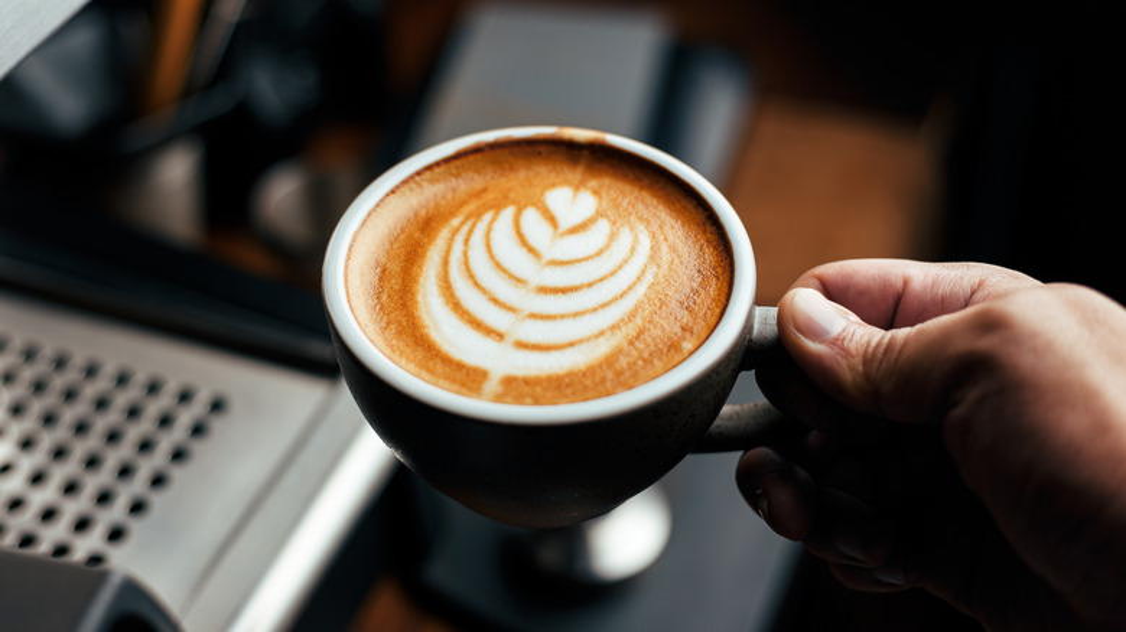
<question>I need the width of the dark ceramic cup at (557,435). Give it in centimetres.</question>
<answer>roughly 9.4 centimetres</answer>
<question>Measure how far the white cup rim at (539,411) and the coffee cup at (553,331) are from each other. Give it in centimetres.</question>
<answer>roughly 3.4 centimetres</answer>
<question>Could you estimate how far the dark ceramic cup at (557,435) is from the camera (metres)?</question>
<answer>roughly 0.235 metres</answer>
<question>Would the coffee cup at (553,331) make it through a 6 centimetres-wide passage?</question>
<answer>nope</answer>
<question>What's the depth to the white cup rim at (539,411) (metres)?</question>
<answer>roughly 0.236 metres</answer>
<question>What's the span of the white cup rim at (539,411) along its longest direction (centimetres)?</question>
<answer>roughly 9.4 centimetres</answer>
